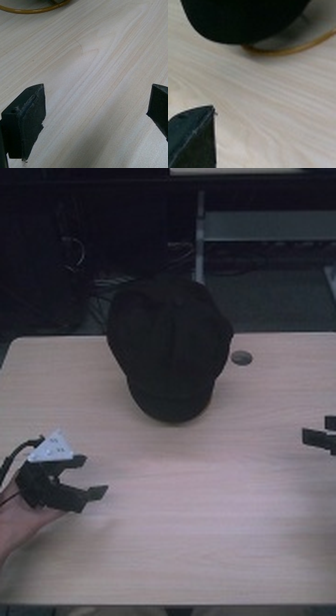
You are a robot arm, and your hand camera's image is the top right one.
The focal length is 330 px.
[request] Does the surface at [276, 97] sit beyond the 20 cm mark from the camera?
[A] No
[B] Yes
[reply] [B]
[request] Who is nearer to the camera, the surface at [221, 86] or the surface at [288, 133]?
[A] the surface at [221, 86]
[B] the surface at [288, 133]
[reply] [B]
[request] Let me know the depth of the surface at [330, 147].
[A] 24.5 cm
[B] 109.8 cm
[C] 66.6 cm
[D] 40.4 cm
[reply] [A]
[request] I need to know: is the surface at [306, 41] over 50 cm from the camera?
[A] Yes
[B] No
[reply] [B]
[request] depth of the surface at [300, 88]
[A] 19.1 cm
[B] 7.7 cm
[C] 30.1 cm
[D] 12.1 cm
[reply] [C]
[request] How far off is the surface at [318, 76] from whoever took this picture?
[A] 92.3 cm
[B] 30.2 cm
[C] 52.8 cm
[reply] [B]
